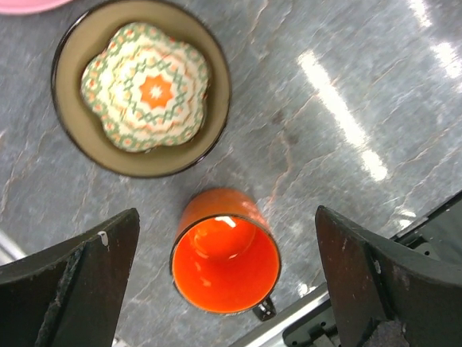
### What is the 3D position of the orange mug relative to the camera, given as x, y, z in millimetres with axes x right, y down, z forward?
(-6, 81, 324)

